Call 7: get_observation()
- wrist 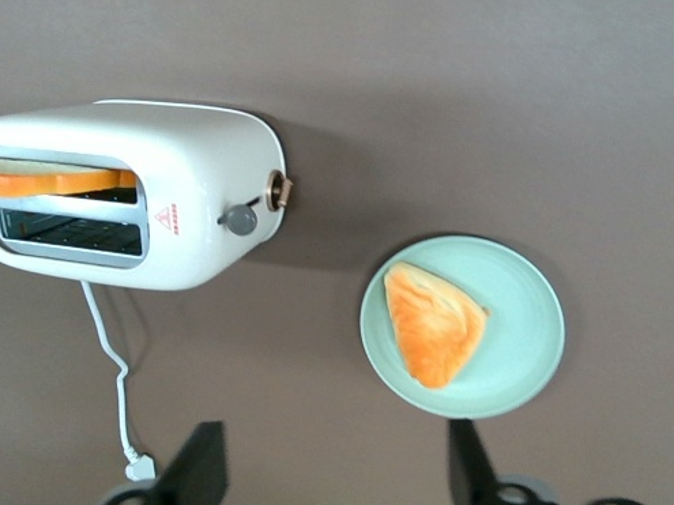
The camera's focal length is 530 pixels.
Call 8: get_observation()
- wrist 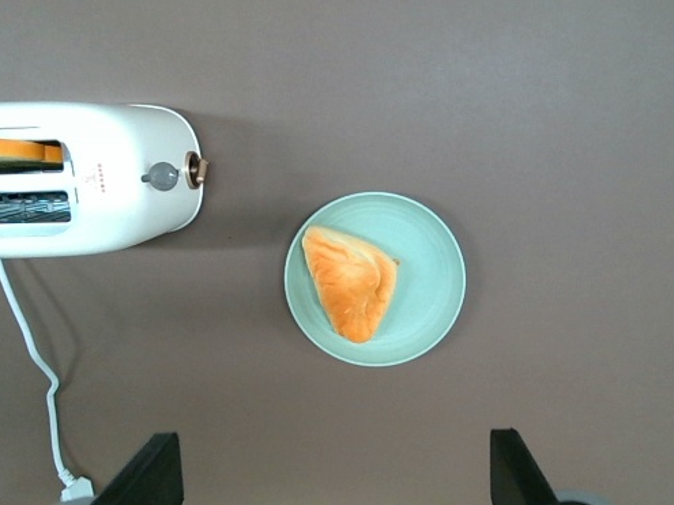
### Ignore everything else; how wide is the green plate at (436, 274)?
About 0.202 metres across.

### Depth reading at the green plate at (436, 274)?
I'd say 0.585 metres.

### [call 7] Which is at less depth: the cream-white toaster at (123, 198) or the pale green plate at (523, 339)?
the cream-white toaster

